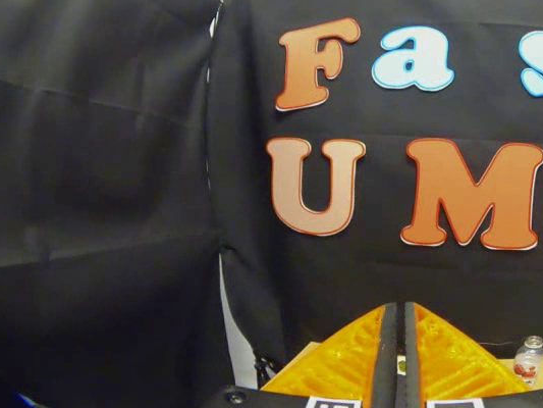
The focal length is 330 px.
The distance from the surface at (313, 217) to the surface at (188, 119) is 57.0 cm.
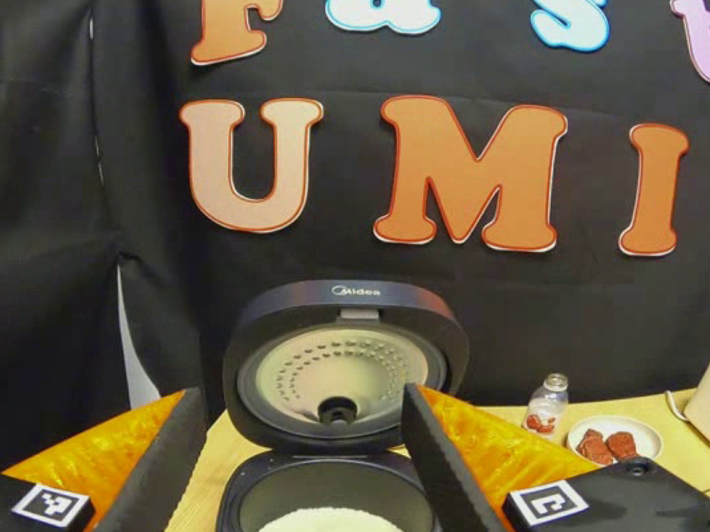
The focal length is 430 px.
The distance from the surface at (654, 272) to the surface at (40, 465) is 103.8 cm.
